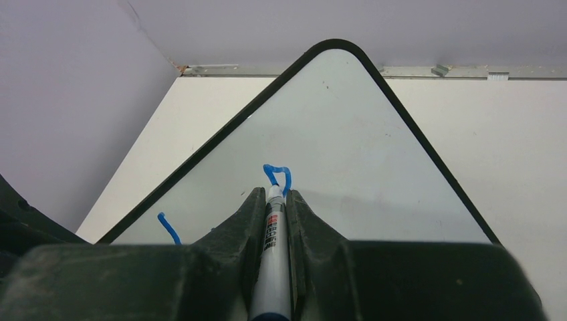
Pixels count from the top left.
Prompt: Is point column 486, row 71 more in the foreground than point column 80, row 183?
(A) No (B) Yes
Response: (B)

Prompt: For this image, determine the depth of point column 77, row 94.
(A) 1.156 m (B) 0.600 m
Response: (B)

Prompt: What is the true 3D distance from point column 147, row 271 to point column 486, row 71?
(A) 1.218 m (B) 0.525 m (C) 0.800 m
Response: (B)

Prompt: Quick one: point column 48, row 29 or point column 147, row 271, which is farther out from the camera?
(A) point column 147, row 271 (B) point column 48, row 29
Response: (B)

